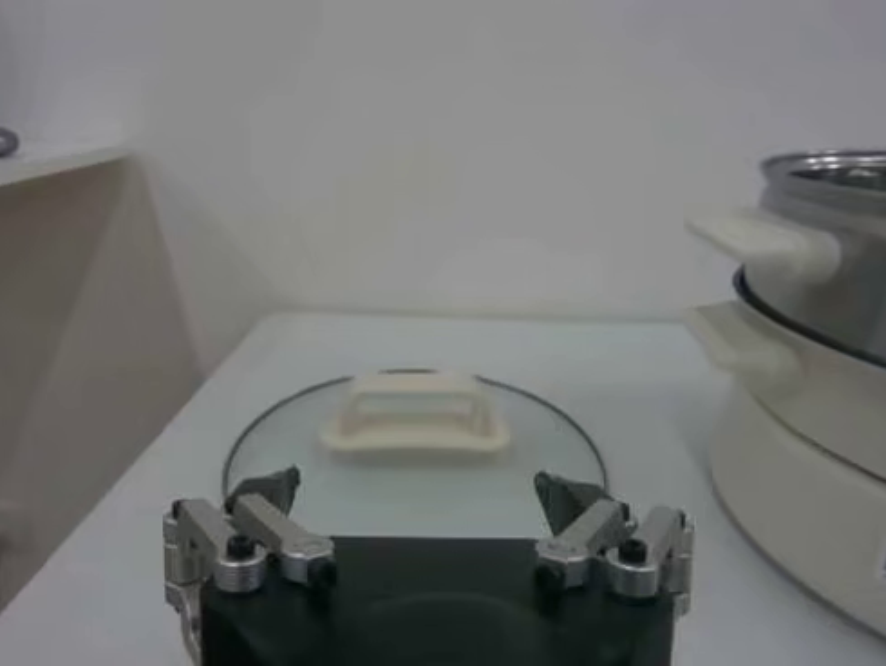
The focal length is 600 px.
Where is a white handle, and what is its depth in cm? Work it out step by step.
Location: (782, 248)
Opposite edges: (696, 219), (836, 267)
Span in pixels = √((836 - 696)² + (267 - 219)²) = 148 px
Physical span ≈ 7.6 cm
Distance from the camera = focal length × physical span / span in pixels = 600 × 7.6 / 148 = 30.8 cm
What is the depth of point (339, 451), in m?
0.465
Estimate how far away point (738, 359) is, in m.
0.318
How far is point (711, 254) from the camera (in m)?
0.666
